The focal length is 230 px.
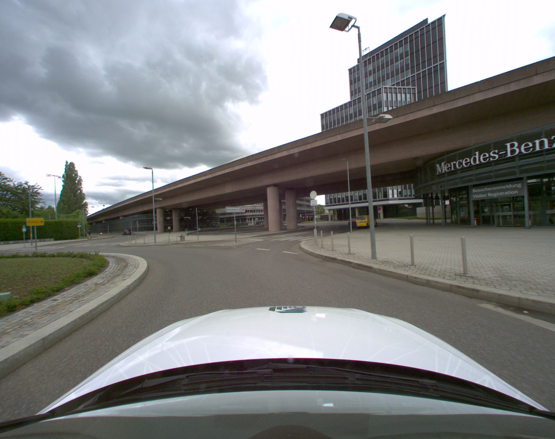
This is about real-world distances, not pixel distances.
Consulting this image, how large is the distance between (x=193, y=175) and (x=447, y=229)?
141 ft

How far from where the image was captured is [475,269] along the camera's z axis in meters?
5.75

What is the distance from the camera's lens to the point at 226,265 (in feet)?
30.2

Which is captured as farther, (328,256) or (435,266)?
(328,256)

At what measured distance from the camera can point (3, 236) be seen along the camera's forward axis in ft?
122

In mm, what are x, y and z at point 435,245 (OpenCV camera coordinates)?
(7727, 1247, 10918)

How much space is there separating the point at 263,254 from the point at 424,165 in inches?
946

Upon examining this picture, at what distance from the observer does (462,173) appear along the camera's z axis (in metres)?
20.4

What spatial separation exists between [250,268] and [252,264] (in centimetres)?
91

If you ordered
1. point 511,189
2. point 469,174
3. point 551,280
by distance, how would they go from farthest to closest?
point 469,174 → point 511,189 → point 551,280

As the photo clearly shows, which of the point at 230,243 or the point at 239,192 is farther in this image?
the point at 239,192

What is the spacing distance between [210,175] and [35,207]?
32.9 metres

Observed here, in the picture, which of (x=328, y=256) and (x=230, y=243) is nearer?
(x=328, y=256)

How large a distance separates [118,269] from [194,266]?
2.64m

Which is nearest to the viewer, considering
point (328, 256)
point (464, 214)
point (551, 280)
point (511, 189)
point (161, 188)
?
point (551, 280)

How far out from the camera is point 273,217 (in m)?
38.0

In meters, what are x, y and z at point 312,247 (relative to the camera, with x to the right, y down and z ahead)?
(1.97, 1.52, 12.69)

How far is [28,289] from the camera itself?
598 centimetres

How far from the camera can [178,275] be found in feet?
24.9

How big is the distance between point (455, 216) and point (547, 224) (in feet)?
31.2

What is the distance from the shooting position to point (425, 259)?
291 inches

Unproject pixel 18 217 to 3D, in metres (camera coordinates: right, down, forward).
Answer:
(-44.03, -0.42, 40.11)

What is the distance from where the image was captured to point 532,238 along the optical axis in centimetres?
1133
